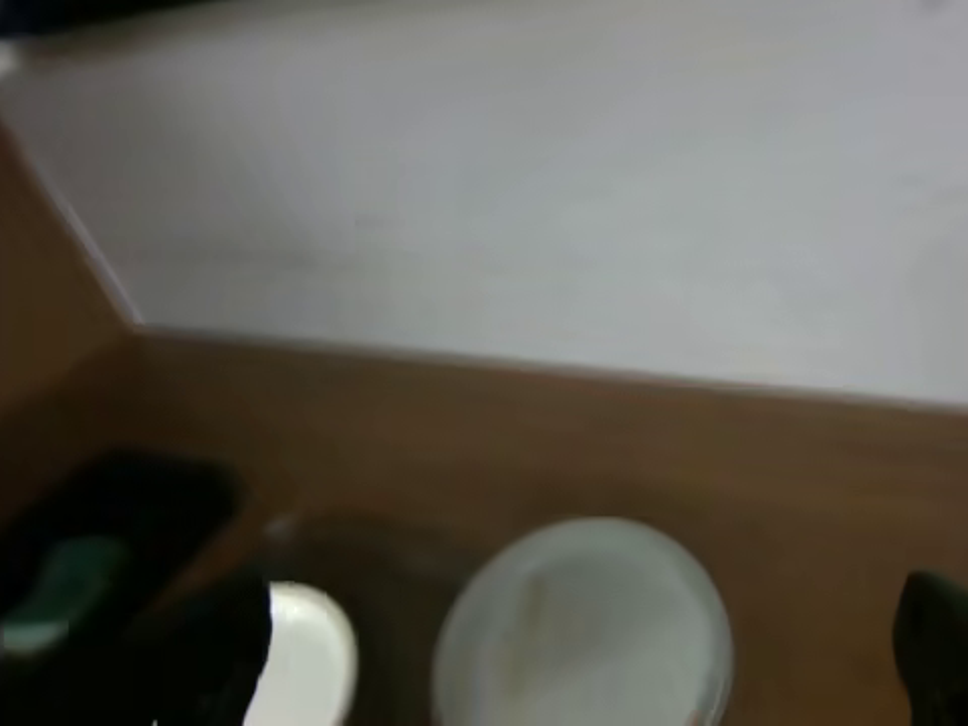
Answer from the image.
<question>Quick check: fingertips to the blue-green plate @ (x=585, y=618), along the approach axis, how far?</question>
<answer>10.3 inches.</answer>
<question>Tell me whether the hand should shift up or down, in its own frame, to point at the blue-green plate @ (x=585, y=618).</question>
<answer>Down.</answer>
